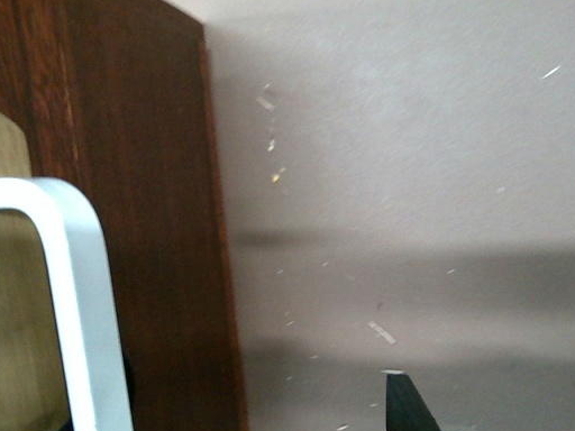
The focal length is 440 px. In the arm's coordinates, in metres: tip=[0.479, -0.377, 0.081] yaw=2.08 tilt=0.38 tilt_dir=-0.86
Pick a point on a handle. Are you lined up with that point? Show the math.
Handle: pixel (74, 312)
Going straight down, the gripper lands at: (326, 310)
Offset right in the picture ≈ -0.021 m
Offset up in the picture ≈ 0.050 m
Picture right, in the arm's axes = (cos(yaw), sin(yaw)) = (cos(2.08), sin(2.08)) = (-0.487, 0.873)
Picture up, in the arm's axes = (-sin(yaw), cos(yaw)) = (-0.873, -0.487)
Move = offset right * picture right + offset up * picture up = -0.021 * (-0.487, 0.873) + 0.050 * (-0.873, -0.487) = (-0.033, -0.043) m
Goal = tip + move = (0.479, -0.377) + (-0.033, -0.043) = (0.446, -0.420) m
Distance to move = sqrt((-0.033)^2 + (-0.043)^2) = 0.054 m
Lined up (within 0.02 m)? 0.054 >= 0.02, so no
